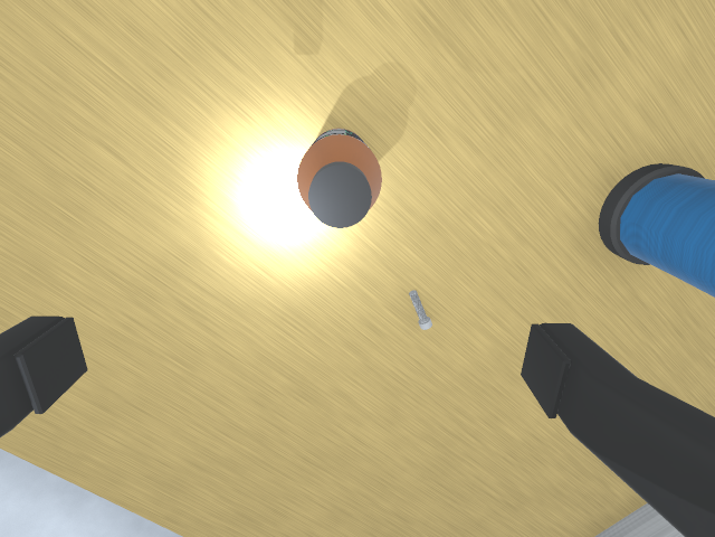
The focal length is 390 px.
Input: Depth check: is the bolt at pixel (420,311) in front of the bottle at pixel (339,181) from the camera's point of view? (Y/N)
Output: N
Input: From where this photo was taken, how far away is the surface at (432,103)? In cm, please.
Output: I'd estimate 31.7 cm.
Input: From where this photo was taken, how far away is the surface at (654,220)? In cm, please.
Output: I'd say 30.6 cm.
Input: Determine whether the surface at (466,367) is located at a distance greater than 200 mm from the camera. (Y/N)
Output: Y
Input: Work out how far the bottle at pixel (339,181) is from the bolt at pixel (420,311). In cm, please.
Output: I'd say 22.5 cm.
